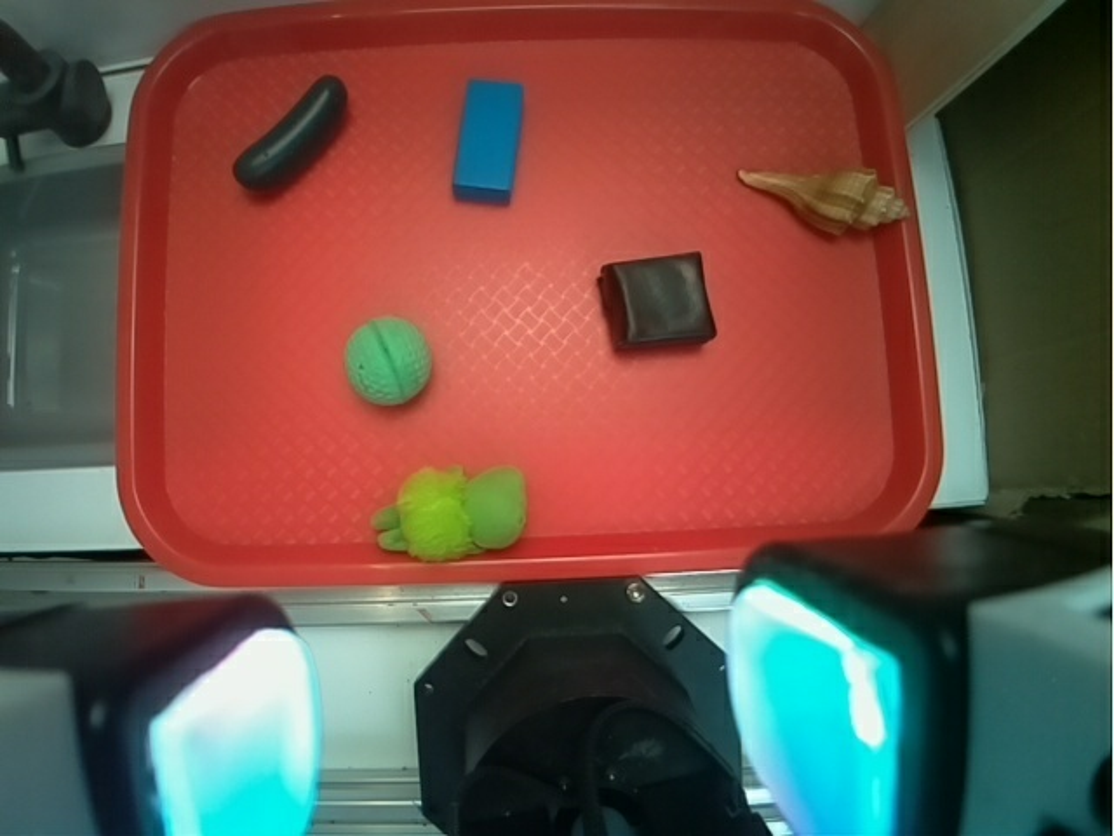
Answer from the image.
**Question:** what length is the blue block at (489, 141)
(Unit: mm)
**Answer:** I'd say 63mm.

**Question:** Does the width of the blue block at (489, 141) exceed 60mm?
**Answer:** no

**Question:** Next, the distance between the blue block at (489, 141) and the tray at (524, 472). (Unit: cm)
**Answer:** Roughly 16.5cm in a straight line.

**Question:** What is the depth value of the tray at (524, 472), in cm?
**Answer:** That's 28.6cm.

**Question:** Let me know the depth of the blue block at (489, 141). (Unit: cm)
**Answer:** The blue block at (489, 141) sits about 28.1cm away.

